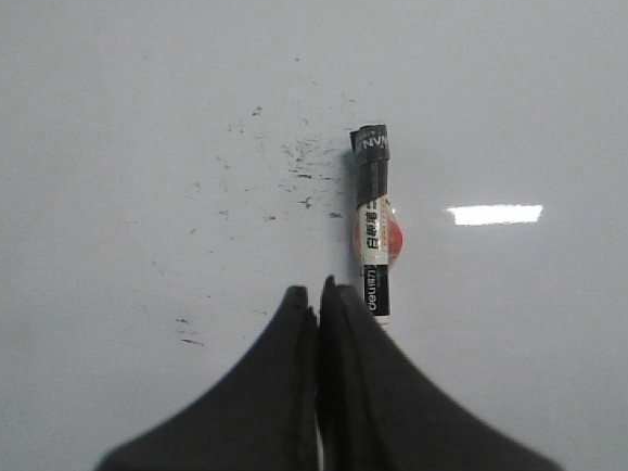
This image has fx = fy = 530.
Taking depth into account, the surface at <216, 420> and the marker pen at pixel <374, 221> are 237 mm apart.
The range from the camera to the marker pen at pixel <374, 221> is 300 mm.
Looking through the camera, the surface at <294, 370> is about 85 mm away.
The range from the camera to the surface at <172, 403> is 333 mm.
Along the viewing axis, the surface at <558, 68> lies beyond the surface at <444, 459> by 266 mm.
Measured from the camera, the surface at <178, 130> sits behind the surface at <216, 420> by 264 mm.
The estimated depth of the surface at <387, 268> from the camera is 301 mm.
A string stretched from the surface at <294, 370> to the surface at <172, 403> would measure 272 mm.
